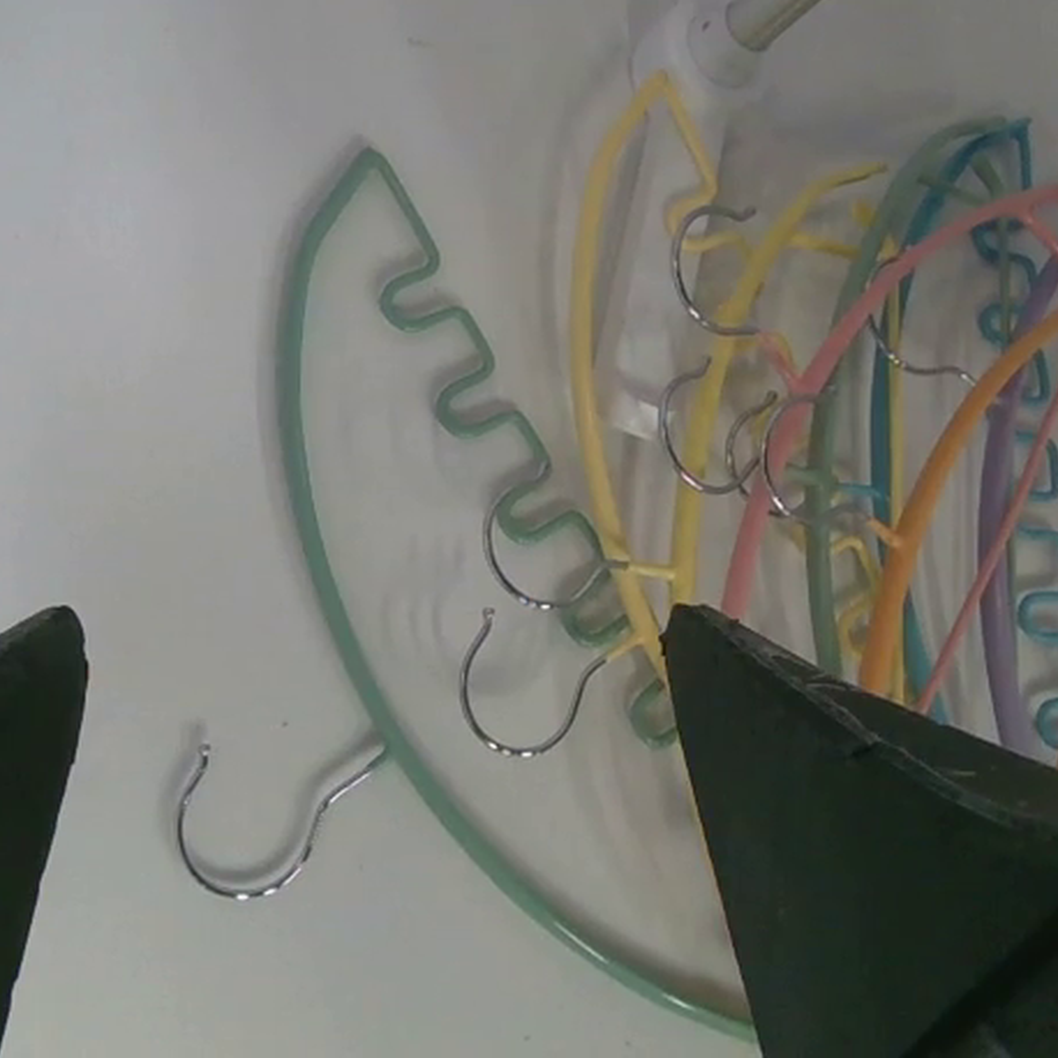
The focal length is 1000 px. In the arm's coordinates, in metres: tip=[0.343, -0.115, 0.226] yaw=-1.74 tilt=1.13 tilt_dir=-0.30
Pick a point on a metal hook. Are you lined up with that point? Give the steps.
Metal hook: at (234, 895)
Where the gripper would land if it went straight down: (221, 695)
Gap right in the image ≈ 0.008 m
Gap up in the image ≈ -0.068 m
Image right, in the arm's axes = (cos(yaw), sin(yaw)) = (cos(-1.74), sin(-1.74)) = (-0.168, -0.986)
Image up, in the arm's axes = (-sin(yaw), cos(yaw)) = (0.986, -0.168)
Move = gap right * image right + gap up * image up = 0.008 * (-0.168, -0.986) + (-0.068) * (0.986, -0.168) = (-0.068, 0.004) m
Goal = tip + move = (0.343, -0.115) + (-0.068, 0.004) = (0.275, -0.111) m
Length of the move = sqrt((-0.068)^2 + 0.004^2) = 0.068 m
Lined up (within 0.02 m)? 0.068 >= 0.02, so no
